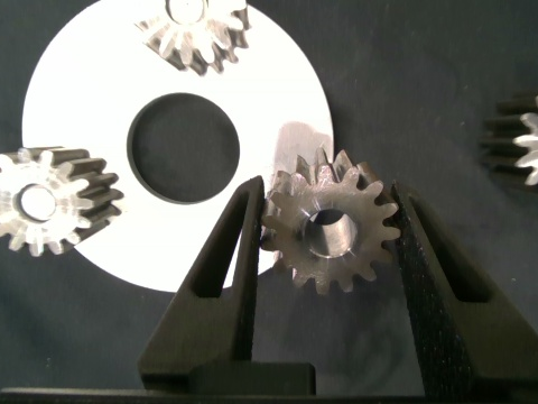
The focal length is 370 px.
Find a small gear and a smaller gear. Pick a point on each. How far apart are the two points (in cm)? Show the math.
Small gear: at (50, 196), depth ≈ 14.3 cm
Smaller gear: at (195, 31), depth ≈ 15.0 cm
Offset in the image plane ≈ 8.8 cm
Depth offset = 15.0 - 14.3 = 0.7 cm
Straight-line distance = √(offset in the image plane² + depth offset²) = √(8.8² + 0.7²) = 8.8 cm
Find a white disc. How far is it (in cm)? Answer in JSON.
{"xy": [100, 76], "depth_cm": 16.0}
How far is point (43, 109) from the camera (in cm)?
16.2
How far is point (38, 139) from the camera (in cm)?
16.2
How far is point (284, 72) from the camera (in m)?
0.166
